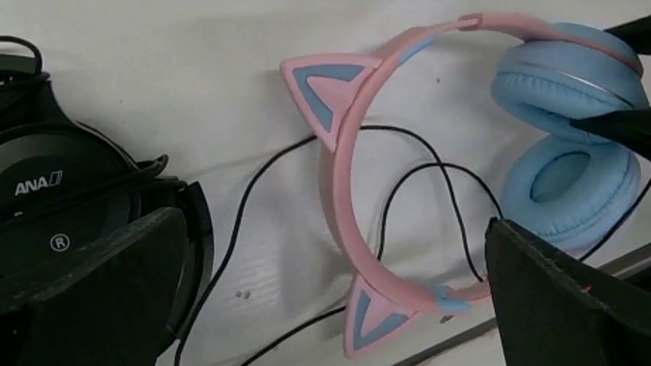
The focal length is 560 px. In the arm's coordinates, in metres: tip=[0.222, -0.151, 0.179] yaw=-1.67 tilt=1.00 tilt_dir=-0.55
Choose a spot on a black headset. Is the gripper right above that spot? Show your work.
Black headset: at (40, 185)
Going straight down, the gripper lands at: (184, 190)
Error right in the picture ≈ -0.062 m
Error up in the picture ≈ 0.006 m
Picture right, in the arm's axes = (cos(yaw), sin(yaw)) = (cos(-1.67), sin(-1.67)) = (-0.099, -0.995)
Picture up, in the arm's axes = (-sin(yaw), cos(yaw)) = (0.995, -0.099)
Move = error right × picture right + error up × picture up = -0.062 × (-0.099, -0.995) + 0.006 × (0.995, -0.099) = (0.012, 0.061) m
Goal = tip + move = (0.222, -0.151) + (0.012, 0.061) = (0.234, -0.090) m
Distance to move = √(0.012² + 0.061²) = 0.062 m
Lined up (within 0.02 m)? 0.062 ≥ 0.02, so no
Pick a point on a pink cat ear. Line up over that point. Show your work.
Pink cat ear: at (375, 318)
Going straight down, the gripper lands at: (184, 190)
Error right in the picture ≈ 0.102 m
Error up in the picture ≈ -0.075 m
Picture right, in the arm's axes = (cos(yaw), sin(yaw)) = (cos(-1.67), sin(-1.67)) = (-0.099, -0.995)
Picture up, in the arm's axes = (-sin(yaw), cos(yaw)) = (0.995, -0.099)
Move = error right × picture right + error up × picture up = 0.102 × (-0.099, -0.995) + (-0.075) × (0.995, -0.099) = (-0.085, -0.094) m
Goal = tip + move = (0.222, -0.151) + (-0.085, -0.094) = (0.137, -0.245) m
Distance to move = √((-0.085)² + (-0.094)²) = 0.127 m
Lined up to begin with (within 0.02 m)? 0.127 ≥ 0.02, so no
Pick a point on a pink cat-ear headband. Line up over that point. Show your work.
Pink cat-ear headband: at (334, 87)
Going straight down, the gripper lands at: (184, 190)
Error right in the picture ≈ 0.062 m
Error up in the picture ≈ 0.049 m
Picture right, in the arm's axes = (cos(yaw), sin(yaw)) = (cos(-1.67), sin(-1.67)) = (-0.099, -0.995)
Picture up, in the arm's axes = (-sin(yaw), cos(yaw)) = (0.995, -0.099)
Move = error right × picture right + error up × picture up = 0.062 × (-0.099, -0.995) + 0.049 × (0.995, -0.099) = (0.043, -0.067) m
Goal = tip + move = (0.222, -0.151) + (0.043, -0.067) = (0.265, -0.218) m
Distance to move = √(0.043² + (-0.067)²) = 0.080 m
Lined up to begin with (within 0.02 m)? 0.080 ≥ 0.02, so no
